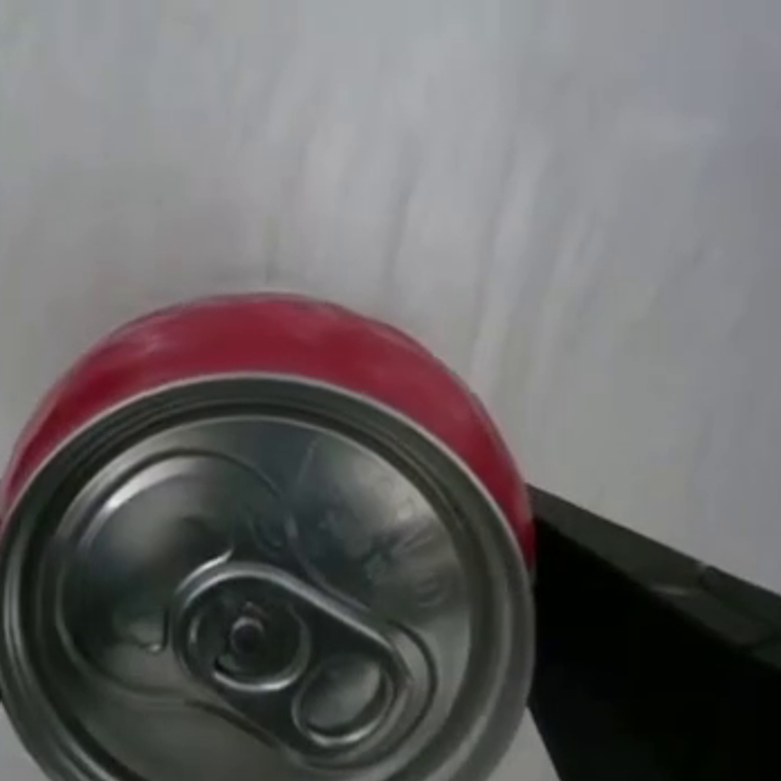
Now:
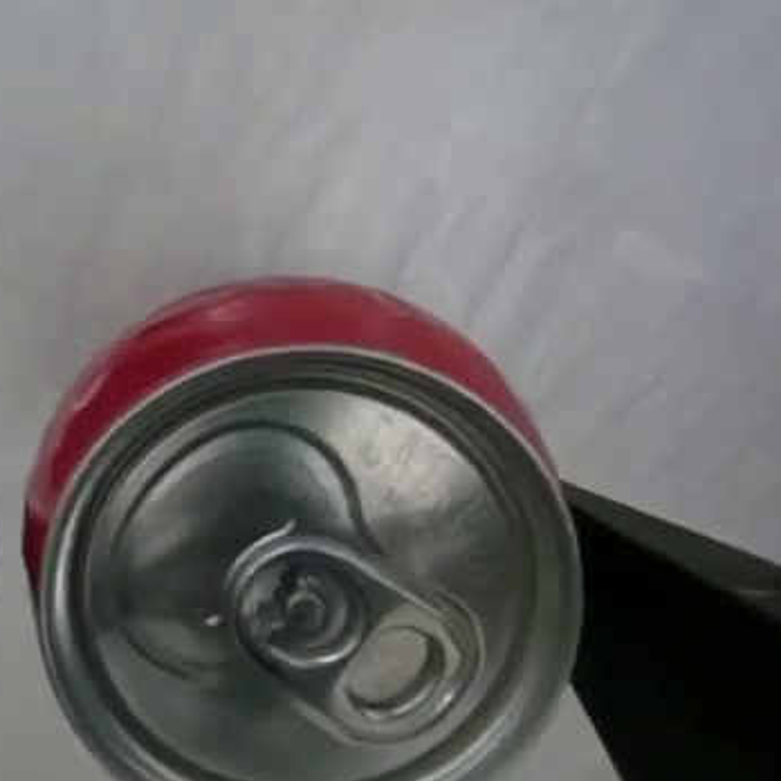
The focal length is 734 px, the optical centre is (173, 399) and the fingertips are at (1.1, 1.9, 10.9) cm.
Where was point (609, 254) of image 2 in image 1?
[606, 141]
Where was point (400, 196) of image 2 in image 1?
[386, 153]
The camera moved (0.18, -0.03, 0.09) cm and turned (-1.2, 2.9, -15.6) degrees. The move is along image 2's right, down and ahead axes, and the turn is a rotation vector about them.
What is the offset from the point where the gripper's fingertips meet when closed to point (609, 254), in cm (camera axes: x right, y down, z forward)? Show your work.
In image 1: (606, 141)
Lens distortion: small
With the camera's turn undone = (606, 141) rotated by (1.2, -2.9, 15.6) degrees = (613, 250)
Parallax in x = 613 − 609 = 4 px, too small to triangulate
Estimated depth ≈ 18.6 cm
Right of the camera ≈ 11.2 cm
Down from the camera ≈ -3.7 cm
From the fingertips = (right, down, depth) − fingertips = (11.2, -3.7, 18.6) − (1.1, 1.9, 10.9) = (10.1, -5.6, 7.7) cm
If I closed now, would that point be between the fingertips? no
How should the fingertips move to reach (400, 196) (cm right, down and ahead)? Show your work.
In image 1: (386, 153)
Lens distortion: small
With the camera's turn undone = (386, 153) rotated by (1.2, -2.9, 15.6) degrees = (407, 201)
Parallax in x = 407 − 400 = 7 px, too small to triangulate
Estimated depth ≈ 18.6 cm
Right of the camera = (x − centre x) × depth / focal length = (400 − 173) × 18.6 / 734 = 5.8 cm
Down from the camera = (y − centre y) × depth / focal length = (196 − 399) × 18.6 / 734 = -5.1 cm
From the fingertips = (right, down, depth) − fingertips = (5.8, -5.1, 18.6) − (1.1, 1.9, 10.9) = (4.7, -7.0, 7.7) cm
If I closed now, would that point be between the fingertips? no
